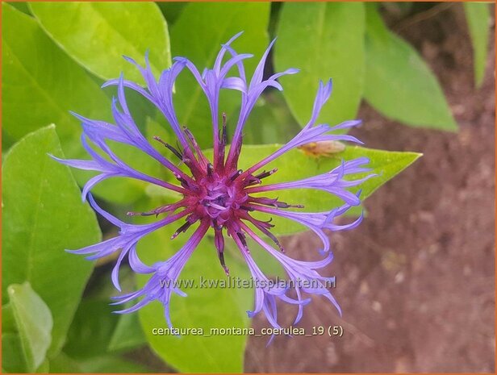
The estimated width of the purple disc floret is 58 millimeters.
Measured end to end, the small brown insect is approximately 10 millimeters.
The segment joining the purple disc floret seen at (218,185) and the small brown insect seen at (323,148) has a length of 28 millimeters.
